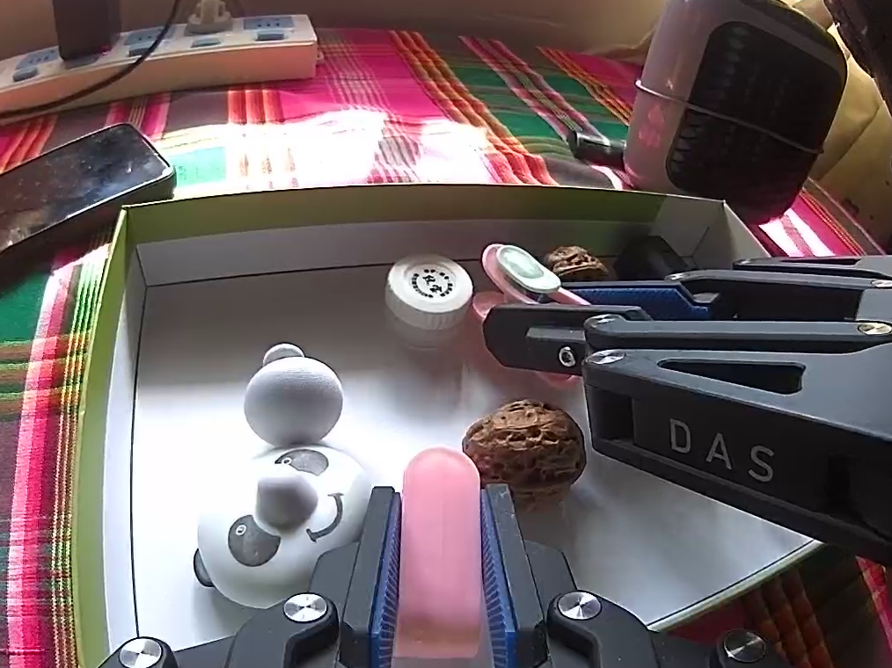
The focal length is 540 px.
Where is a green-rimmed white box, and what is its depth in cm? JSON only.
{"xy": [119, 330], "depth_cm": 13.2}
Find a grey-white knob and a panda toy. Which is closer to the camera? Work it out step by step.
Grey-white knob: at (294, 397), depth ≈ 12.8 cm
Panda toy: at (280, 523), depth ≈ 10.7 cm
Comparison: 10.7 < 12.8
Answer: panda toy
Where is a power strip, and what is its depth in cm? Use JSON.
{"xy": [232, 59], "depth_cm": 27.3}
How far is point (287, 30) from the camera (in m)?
0.293
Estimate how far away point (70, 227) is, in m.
0.175
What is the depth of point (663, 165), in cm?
24.6
